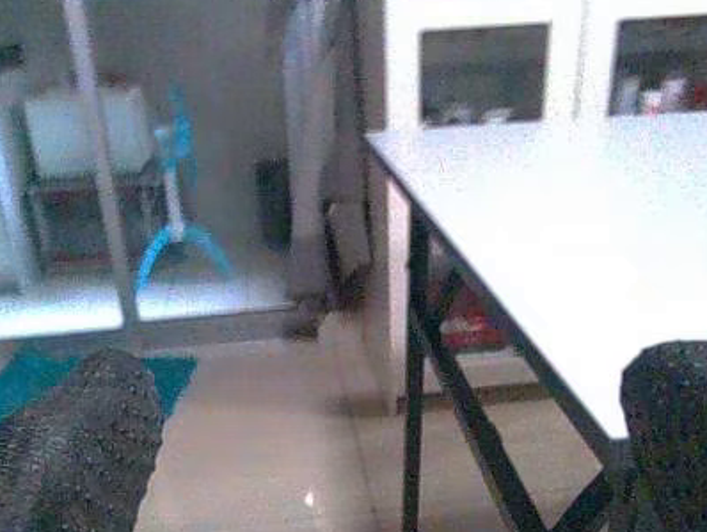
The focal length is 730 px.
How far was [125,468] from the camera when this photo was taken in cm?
8.7

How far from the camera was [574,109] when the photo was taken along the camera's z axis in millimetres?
1378

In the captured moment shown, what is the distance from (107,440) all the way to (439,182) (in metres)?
0.669

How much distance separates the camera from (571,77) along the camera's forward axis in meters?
1.352

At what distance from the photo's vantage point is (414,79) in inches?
51.48

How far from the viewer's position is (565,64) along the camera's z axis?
134.0 centimetres

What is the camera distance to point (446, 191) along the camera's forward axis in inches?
27.80

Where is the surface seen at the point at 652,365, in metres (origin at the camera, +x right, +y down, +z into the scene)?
(0.040, 0.013, 0.097)

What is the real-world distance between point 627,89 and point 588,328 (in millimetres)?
1146

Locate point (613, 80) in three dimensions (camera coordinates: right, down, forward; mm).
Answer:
(493, -349, 1409)

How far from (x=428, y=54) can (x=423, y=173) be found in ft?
2.019

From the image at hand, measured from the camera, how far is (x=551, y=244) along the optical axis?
0.548 meters

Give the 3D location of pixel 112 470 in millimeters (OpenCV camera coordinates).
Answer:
(-29, 24, 83)

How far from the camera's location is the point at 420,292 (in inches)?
36.07

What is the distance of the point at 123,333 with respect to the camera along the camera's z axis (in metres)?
1.835
